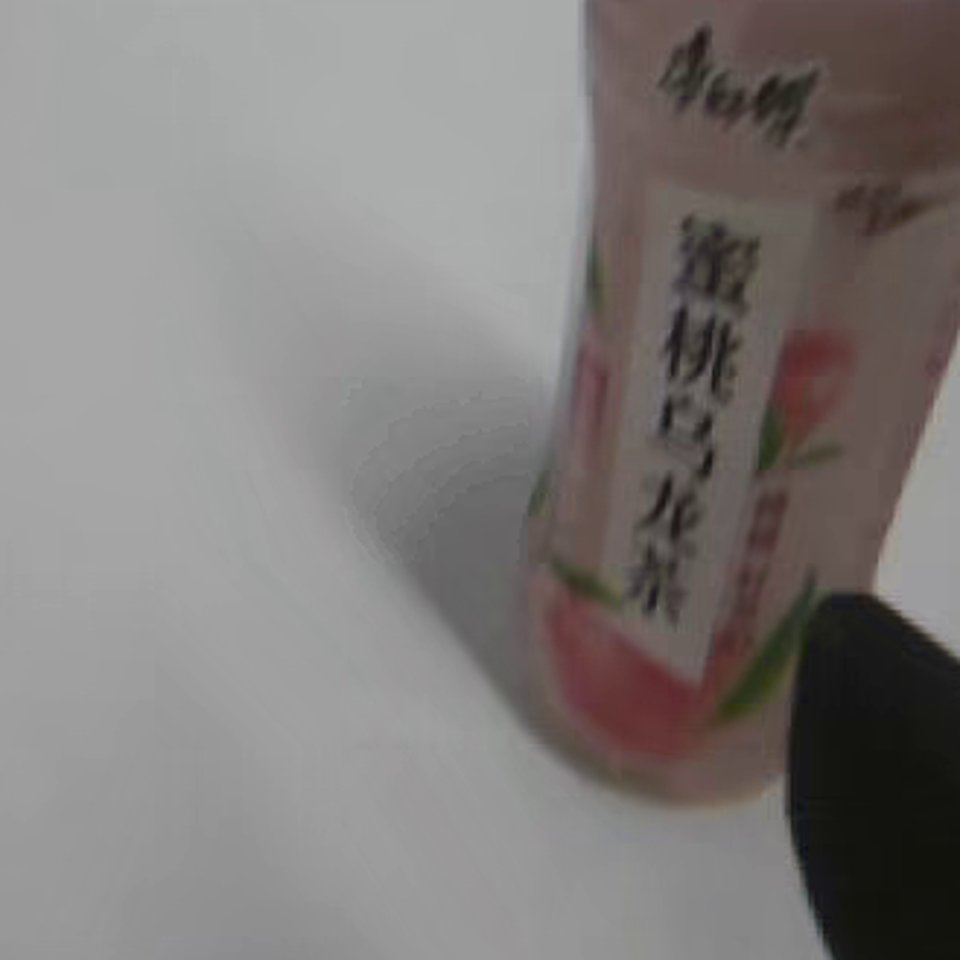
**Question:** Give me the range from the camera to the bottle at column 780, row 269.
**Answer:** 18.7 centimeters.

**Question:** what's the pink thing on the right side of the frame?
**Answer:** a bottle of peach oolong tea

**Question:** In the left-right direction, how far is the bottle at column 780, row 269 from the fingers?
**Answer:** It's 5.4 centimeters right.

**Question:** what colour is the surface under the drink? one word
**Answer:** White

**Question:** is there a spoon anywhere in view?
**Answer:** no, no spoon

